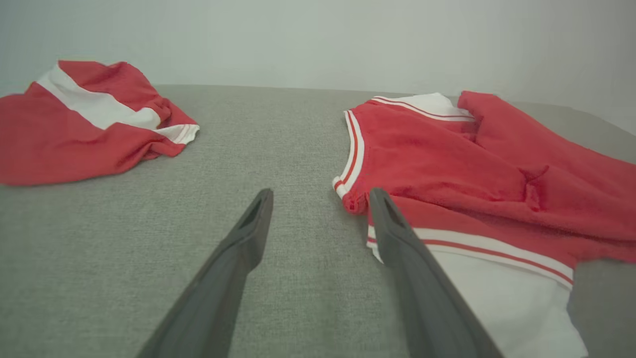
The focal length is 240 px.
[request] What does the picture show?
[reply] Two dark gripper fingers extend over a grey surface with red and white cloth items lying on the left and right, in front of a pale wall.
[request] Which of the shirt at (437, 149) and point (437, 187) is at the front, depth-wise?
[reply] point (437, 187)
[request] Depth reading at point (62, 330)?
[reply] around 5.1 inches
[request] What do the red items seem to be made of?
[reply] Soft fabric
